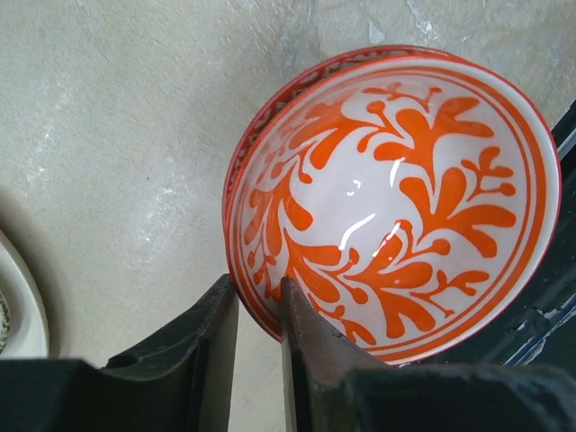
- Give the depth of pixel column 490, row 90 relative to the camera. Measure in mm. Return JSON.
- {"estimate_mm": 121}
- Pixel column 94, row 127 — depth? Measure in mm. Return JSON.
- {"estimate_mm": 177}
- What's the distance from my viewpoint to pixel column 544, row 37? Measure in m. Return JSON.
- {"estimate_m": 0.179}
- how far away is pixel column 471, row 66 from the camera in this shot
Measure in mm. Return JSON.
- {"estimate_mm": 113}
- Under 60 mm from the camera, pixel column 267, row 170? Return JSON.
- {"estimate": false}
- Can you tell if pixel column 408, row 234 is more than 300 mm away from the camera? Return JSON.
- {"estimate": false}
